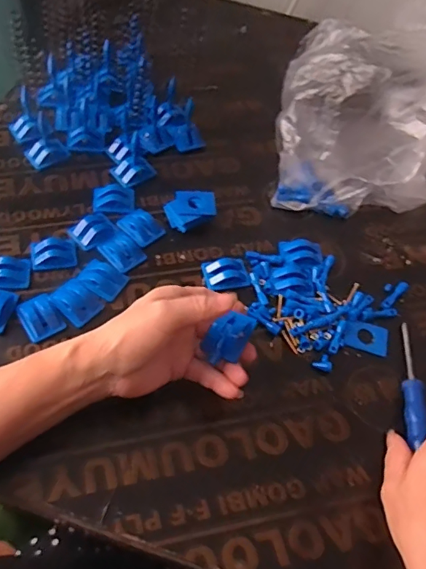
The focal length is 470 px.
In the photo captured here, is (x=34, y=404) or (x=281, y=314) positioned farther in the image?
(x=281, y=314)

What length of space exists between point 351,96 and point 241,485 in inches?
15.09

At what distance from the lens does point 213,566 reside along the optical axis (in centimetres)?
34.1

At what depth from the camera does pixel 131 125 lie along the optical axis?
1.846 feet

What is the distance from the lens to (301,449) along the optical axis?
406 mm

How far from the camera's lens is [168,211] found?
0.518 meters

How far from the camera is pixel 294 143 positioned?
52.6 centimetres

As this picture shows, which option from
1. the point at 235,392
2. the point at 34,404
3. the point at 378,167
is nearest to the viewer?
the point at 34,404

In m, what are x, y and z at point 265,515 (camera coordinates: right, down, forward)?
(0.041, 0.184, 0.368)

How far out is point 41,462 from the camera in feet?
1.188

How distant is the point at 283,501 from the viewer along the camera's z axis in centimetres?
37.7

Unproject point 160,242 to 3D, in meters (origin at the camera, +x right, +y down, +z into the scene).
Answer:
(-0.057, -0.044, 0.502)

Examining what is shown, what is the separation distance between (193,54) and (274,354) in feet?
1.515

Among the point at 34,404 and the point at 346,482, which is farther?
the point at 346,482

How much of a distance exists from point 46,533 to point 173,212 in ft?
1.368

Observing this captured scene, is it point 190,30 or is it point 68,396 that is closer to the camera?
point 68,396

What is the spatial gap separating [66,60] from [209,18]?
0.273 m

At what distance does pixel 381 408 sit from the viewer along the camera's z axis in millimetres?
437

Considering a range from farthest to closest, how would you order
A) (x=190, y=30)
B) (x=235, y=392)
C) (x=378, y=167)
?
1. (x=190, y=30)
2. (x=378, y=167)
3. (x=235, y=392)

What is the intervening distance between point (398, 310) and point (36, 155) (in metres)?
0.428

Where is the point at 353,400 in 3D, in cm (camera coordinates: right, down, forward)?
(12.6, 10.7, 43.9)

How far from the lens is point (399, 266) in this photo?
0.540m

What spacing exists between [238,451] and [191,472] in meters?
0.044
